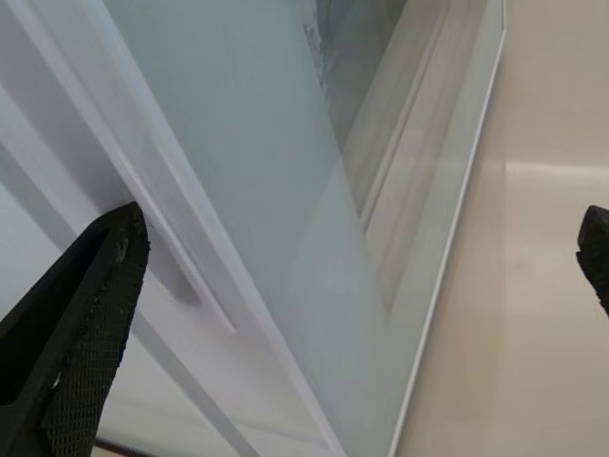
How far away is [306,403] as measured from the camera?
0.604 ft

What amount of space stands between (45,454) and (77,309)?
0.071ft

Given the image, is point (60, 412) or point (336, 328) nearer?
point (60, 412)

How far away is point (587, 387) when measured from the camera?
0.974 ft

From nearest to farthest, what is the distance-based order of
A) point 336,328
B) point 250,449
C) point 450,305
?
point 336,328 < point 250,449 < point 450,305

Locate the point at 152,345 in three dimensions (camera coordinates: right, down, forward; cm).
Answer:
(-4.6, 3.5, 18.0)

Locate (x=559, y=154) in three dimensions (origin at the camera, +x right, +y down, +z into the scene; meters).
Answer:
(0.176, -0.051, 0.412)

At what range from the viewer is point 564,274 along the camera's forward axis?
1.133 feet

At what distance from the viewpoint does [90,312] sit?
3.65 inches

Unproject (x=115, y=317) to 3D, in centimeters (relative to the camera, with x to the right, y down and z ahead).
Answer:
(-3.3, 1.5, 10.2)

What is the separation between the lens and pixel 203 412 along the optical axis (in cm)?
21.5

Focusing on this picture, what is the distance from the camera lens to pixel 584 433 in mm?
282

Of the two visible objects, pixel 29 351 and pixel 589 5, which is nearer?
pixel 29 351

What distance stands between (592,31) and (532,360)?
1.053ft

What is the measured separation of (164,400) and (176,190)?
0.125 m

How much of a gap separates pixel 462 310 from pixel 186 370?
0.202 m

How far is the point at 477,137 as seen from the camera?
15.86 inches

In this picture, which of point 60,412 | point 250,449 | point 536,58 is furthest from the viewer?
point 536,58

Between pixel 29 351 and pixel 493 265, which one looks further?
pixel 493 265

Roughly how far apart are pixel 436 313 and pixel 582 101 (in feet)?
0.707

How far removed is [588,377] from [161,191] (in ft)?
0.875

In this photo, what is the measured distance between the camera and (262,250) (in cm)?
14.5

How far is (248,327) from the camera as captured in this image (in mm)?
154
